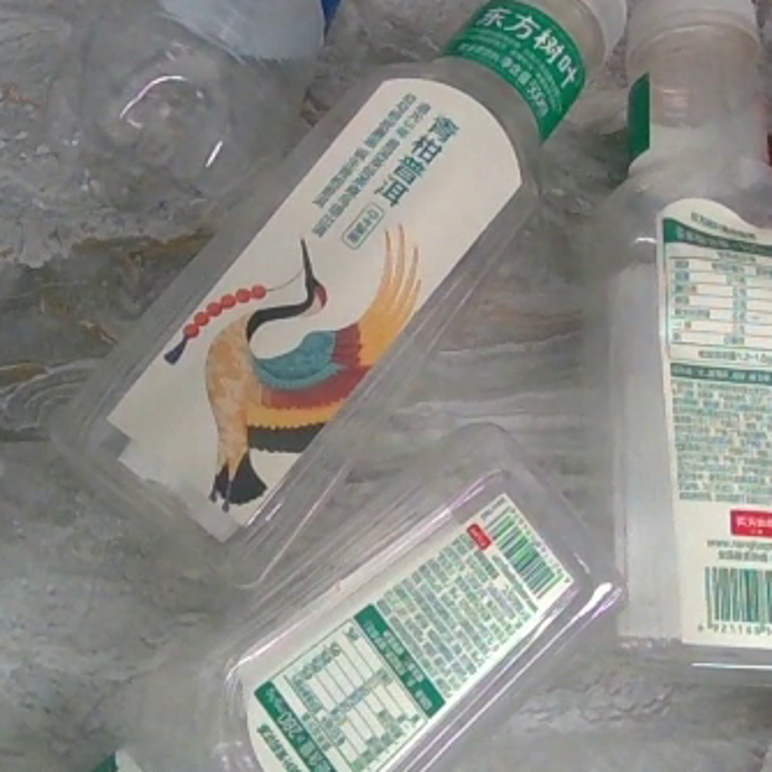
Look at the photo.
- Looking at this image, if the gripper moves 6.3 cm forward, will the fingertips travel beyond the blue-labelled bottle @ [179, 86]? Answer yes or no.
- no
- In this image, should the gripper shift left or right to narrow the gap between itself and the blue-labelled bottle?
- left
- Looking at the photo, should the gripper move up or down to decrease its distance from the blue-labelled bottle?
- up
